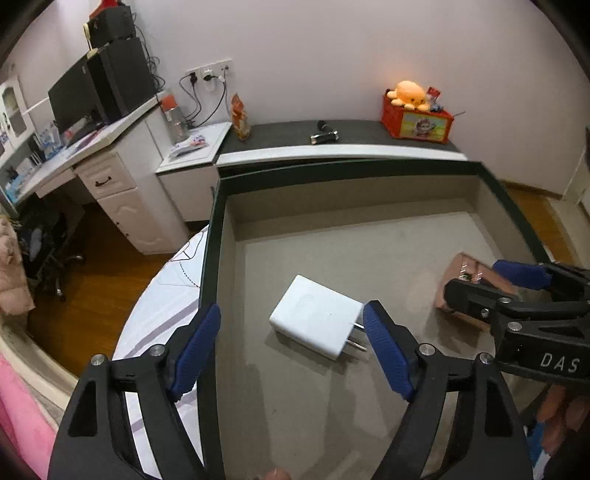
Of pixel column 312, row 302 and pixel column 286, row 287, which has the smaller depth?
Pixel column 312, row 302

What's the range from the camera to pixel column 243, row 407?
11.9 centimeters

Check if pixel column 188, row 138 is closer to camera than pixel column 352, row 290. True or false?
False

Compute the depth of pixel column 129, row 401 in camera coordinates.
11.9 centimeters

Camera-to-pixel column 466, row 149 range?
107.7 centimeters

